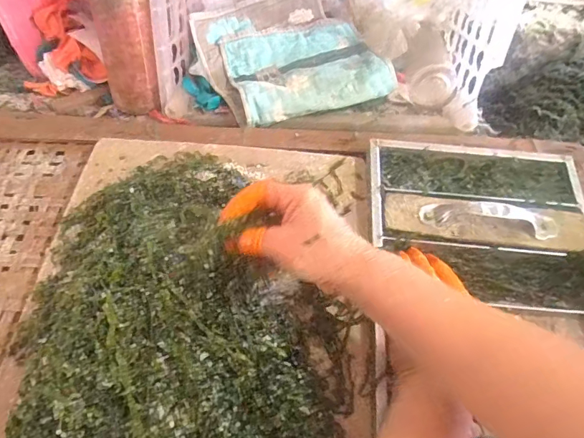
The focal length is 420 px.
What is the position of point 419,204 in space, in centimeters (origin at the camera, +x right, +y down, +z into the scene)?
(14.2, -1.6, 48.5)

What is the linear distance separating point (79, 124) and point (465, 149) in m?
0.510

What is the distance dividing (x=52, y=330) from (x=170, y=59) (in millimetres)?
405

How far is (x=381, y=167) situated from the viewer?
0.520 m

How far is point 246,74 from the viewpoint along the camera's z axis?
660mm

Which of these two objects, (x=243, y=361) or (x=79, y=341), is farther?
(x=243, y=361)

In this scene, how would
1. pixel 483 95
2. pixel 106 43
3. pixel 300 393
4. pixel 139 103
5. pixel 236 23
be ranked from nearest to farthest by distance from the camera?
pixel 300 393 → pixel 106 43 → pixel 139 103 → pixel 236 23 → pixel 483 95

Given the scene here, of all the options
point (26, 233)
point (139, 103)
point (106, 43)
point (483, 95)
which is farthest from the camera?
point (483, 95)

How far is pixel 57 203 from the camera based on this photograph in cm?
50.7

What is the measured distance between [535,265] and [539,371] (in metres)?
0.237

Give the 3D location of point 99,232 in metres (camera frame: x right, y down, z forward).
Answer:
(-0.199, 0.014, 0.430)

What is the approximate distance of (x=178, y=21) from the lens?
0.611 m

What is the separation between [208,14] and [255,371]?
55.0 centimetres

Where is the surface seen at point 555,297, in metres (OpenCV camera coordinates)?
(0.277, 0.083, 0.461)

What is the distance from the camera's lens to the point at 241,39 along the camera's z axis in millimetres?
672

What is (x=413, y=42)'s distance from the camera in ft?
2.259

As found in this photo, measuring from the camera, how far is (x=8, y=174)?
529 mm

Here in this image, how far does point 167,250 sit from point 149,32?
1.117ft

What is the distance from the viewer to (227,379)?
1.170 feet

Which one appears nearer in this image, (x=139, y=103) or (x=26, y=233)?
(x=26, y=233)

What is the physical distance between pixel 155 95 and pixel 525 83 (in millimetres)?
630

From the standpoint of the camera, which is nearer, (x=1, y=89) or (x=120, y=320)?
(x=120, y=320)

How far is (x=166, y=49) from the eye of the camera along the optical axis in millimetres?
575
